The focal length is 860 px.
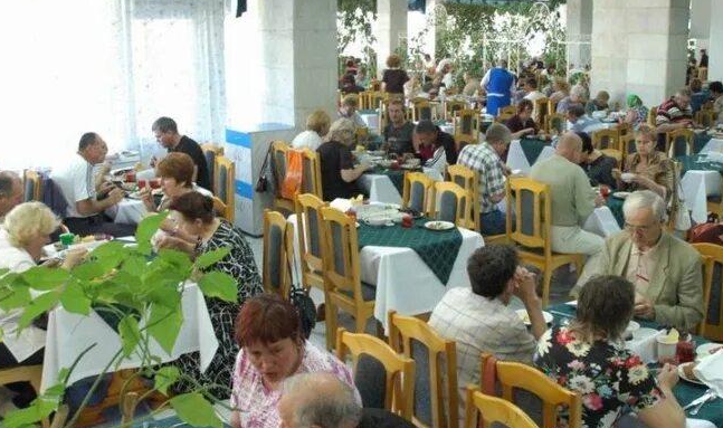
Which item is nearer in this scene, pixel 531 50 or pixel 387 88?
pixel 387 88

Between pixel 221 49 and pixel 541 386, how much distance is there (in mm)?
7134

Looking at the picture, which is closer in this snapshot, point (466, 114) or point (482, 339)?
point (482, 339)

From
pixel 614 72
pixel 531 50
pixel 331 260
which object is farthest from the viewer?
pixel 531 50

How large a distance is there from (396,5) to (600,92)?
6863 millimetres

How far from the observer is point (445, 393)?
125 inches

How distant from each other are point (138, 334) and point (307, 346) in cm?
192

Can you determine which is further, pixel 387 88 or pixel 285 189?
pixel 387 88

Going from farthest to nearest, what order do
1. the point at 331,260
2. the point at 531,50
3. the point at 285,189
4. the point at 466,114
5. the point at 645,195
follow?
1. the point at 531,50
2. the point at 466,114
3. the point at 285,189
4. the point at 331,260
5. the point at 645,195

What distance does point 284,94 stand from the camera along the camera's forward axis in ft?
28.6

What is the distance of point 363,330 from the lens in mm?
5219

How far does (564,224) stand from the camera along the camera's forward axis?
5988 millimetres

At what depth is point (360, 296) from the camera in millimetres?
4997

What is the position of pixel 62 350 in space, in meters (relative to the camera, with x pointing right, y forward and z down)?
(-1.36, 4.01, 0.62)

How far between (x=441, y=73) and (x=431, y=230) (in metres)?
11.0

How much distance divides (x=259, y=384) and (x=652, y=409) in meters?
1.32

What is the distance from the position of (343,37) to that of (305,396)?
1600cm

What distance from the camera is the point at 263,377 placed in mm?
3015

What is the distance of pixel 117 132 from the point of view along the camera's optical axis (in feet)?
28.3

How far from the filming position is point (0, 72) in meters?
8.07

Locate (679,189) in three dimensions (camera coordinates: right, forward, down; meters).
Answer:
(2.49, 6.66, -0.19)

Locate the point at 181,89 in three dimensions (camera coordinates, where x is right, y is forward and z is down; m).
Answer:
(-1.85, 8.96, -1.28)

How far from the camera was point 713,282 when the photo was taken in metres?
4.07
